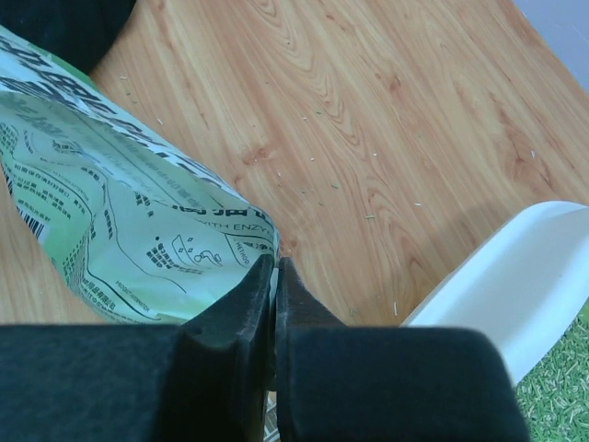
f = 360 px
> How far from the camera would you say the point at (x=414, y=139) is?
Its depth is about 0.375 m.
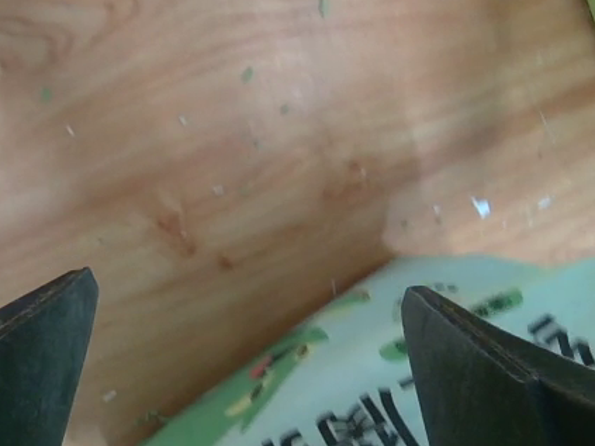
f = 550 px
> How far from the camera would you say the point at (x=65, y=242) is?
Its depth is about 0.237 m.
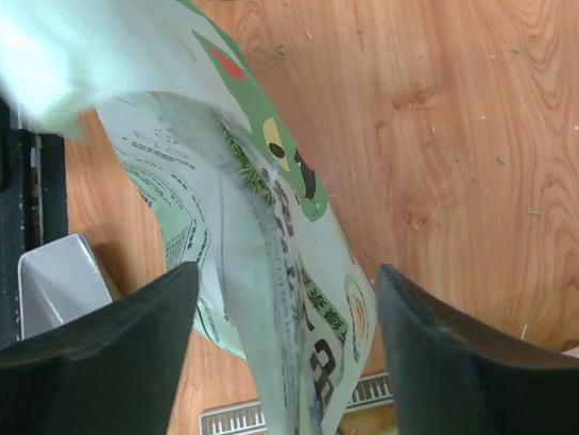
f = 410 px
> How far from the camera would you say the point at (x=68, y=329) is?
Its depth is about 0.088 m.
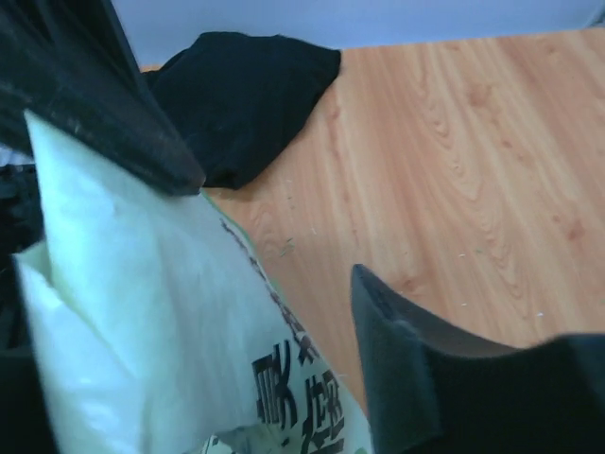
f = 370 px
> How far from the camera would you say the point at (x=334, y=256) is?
Its depth is about 0.340 m.
